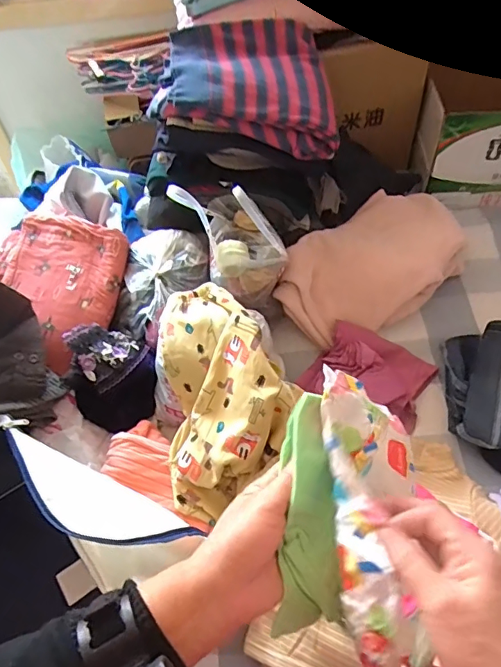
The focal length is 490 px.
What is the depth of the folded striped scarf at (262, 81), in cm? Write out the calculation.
Endpoints: (165, 108), (334, 108)
Physical size ~ 32.1 cm
Apparent size = 334 - 165 = 169 px
Depth = focal length * physical size / apparent size = 490 * 32.1 / 169 = 93.1 cm
